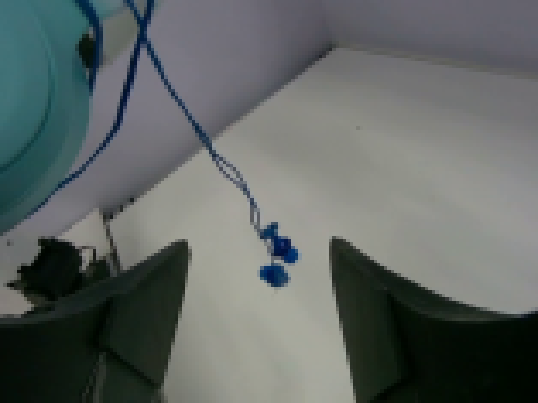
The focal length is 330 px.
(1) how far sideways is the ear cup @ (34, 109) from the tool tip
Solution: 0.14 m left
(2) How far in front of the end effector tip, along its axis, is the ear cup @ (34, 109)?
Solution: ~0.09 m
